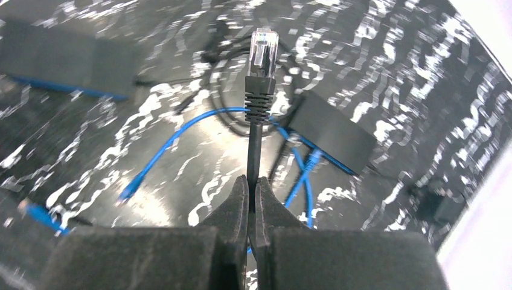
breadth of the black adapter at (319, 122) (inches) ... 2.6
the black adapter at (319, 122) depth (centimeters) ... 40.1
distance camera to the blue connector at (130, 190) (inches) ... 13.2
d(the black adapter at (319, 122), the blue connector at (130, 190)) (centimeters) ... 28.2
